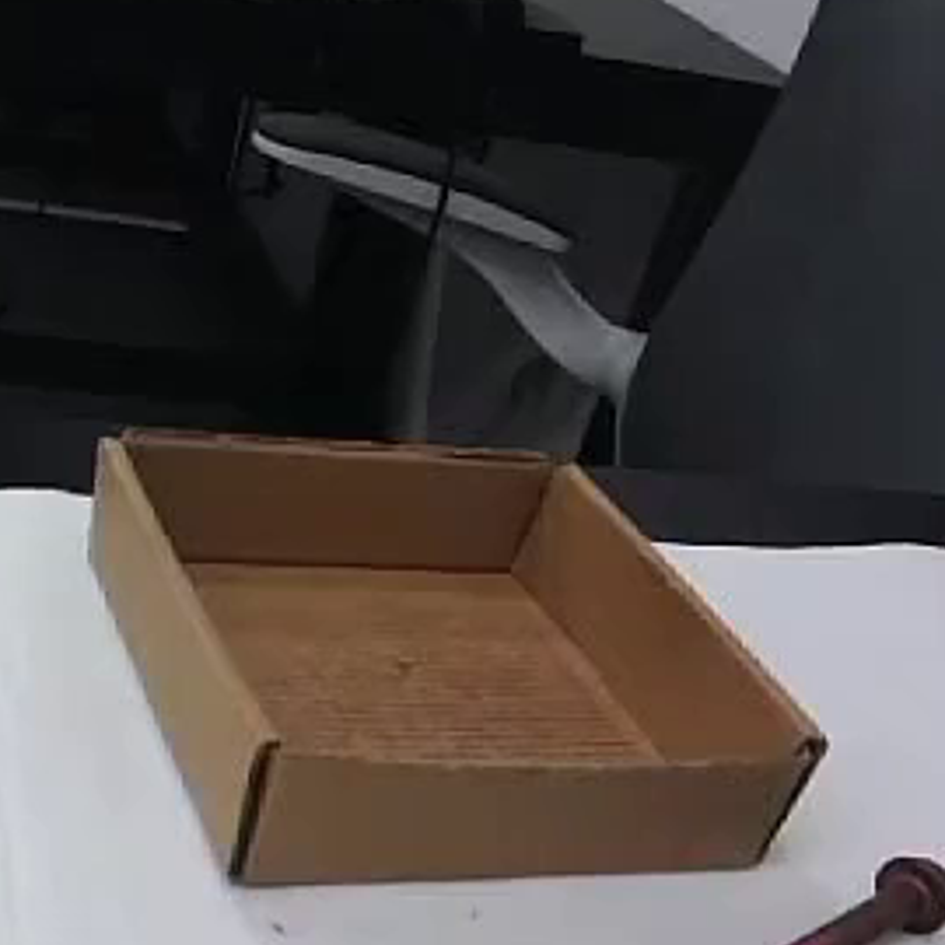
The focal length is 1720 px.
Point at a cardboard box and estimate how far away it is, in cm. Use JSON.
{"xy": [418, 663], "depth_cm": 50.0}
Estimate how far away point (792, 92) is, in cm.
121.6
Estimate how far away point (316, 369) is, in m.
2.345
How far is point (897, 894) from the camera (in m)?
0.436
